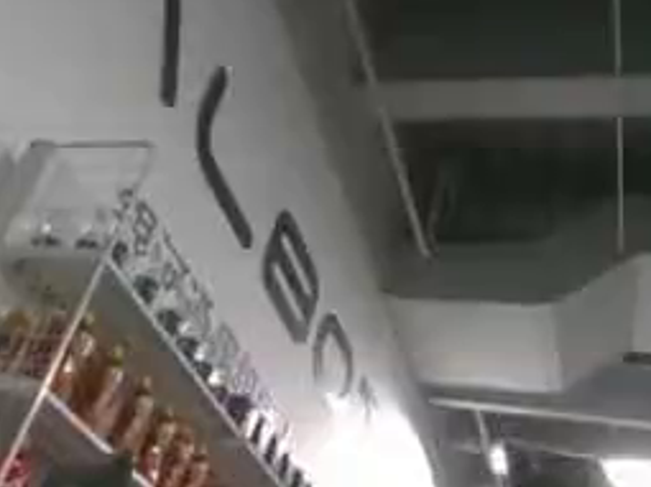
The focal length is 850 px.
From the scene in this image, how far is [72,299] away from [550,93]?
2783 mm

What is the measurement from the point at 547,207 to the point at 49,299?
12.156 ft

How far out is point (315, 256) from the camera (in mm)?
3961

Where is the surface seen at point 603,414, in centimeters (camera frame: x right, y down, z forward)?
(181.6, 112.3, 559.8)

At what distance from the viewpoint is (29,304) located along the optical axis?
1.966 meters

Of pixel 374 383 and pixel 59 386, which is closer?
pixel 59 386

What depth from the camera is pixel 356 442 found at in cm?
459.3

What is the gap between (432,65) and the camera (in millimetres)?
4236

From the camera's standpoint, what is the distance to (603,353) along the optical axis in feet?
17.160

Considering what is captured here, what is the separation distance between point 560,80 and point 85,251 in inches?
108.30

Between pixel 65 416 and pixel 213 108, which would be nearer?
pixel 65 416

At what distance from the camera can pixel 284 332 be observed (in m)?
3.663

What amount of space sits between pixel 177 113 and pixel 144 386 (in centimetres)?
99.2

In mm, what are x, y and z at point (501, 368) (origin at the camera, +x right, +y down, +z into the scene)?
(1083, 777, 5281)

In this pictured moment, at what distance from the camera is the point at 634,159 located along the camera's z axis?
469.6 centimetres

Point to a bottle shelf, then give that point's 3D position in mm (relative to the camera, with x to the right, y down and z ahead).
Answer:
[47, 419], at (-589, 372, 1749)

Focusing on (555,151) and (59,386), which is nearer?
(59,386)

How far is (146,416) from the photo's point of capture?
2.229 m
